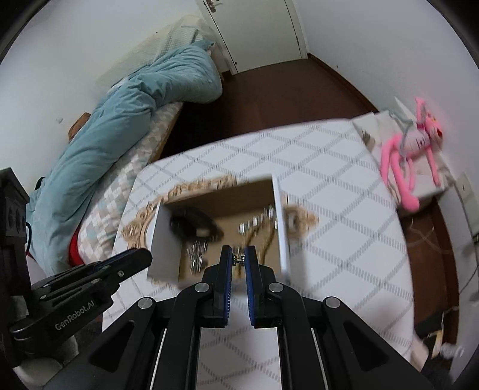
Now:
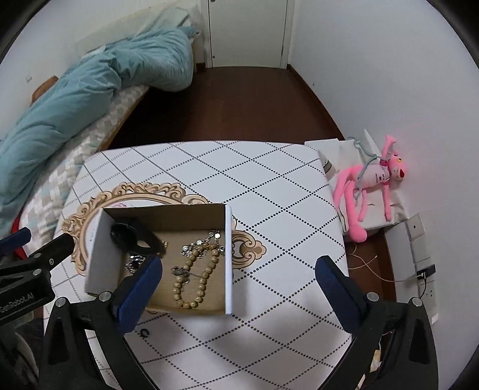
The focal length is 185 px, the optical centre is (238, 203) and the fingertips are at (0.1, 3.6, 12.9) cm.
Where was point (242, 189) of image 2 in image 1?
[288, 170]
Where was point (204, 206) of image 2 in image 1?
[255, 184]
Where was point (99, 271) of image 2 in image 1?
[161, 263]
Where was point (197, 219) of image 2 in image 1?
[249, 199]
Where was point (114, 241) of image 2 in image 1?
[173, 232]
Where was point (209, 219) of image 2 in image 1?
[261, 196]
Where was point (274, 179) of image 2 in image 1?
[316, 156]
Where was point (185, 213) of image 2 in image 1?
[238, 194]
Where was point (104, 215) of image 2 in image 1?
[162, 209]
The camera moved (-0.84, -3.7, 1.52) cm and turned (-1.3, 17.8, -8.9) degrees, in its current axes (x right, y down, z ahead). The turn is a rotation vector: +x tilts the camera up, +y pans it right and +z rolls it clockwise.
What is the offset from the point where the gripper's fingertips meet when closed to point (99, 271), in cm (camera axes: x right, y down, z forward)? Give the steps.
In image 1: (161, 263)
Lens distortion: too large to triangulate
Depth by eye ≈ 17.8 cm
Right of the camera ≈ -18.1 cm
Down from the camera ≈ 8.7 cm
Offset = (right, down, depth) − fingertips = (-18.1, 8.7, 17.8) − (0.1, 3.6, 12.9) = (-18.2, 5.1, 4.9) cm
Would closing now pinch that exact spot? no
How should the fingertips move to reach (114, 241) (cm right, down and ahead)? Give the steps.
In image 1: (173, 232)
Lens distortion: too large to triangulate
Depth by eye ≈ 22.1 cm
Right of the camera ≈ -18.0 cm
Down from the camera ≈ 5.5 cm
Offset = (right, down, depth) − fingertips = (-18.0, 5.5, 22.1) − (0.1, 3.6, 12.9) = (-18.1, 1.9, 9.2) cm
Would closing now pinch that exact spot? no
